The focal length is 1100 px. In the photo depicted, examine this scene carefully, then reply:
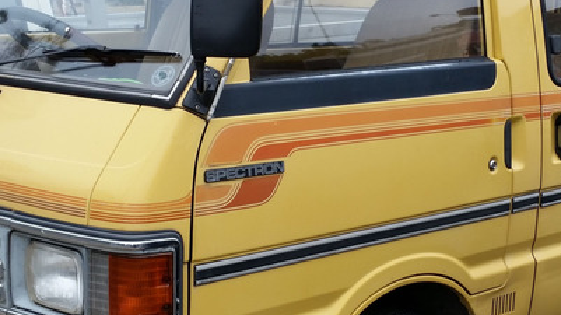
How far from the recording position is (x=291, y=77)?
10.4ft

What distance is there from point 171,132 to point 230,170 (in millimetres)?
203

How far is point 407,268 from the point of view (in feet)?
11.3

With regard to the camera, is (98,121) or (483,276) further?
(483,276)

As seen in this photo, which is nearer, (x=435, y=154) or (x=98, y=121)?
(x=98, y=121)

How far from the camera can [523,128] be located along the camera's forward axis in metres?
3.81

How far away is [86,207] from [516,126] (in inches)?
65.6

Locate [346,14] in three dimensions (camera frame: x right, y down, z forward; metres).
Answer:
(0.21, -0.45, 3.43)

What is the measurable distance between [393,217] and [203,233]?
29.2 inches

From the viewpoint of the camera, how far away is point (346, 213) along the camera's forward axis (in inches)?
127

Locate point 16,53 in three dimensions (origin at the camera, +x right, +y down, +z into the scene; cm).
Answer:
(-80, -31, 335)

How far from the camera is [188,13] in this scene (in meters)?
3.14

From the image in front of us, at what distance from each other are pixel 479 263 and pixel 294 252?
3.00 feet

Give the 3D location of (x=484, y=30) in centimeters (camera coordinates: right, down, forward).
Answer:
(70, -44, 375)

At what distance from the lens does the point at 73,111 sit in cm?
301

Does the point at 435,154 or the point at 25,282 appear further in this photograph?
the point at 435,154

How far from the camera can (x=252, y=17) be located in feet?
9.29

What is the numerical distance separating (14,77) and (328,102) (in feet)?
2.99

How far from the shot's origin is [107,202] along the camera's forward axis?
2787 millimetres

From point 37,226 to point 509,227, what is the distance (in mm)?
1716

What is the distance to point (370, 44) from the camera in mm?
3453
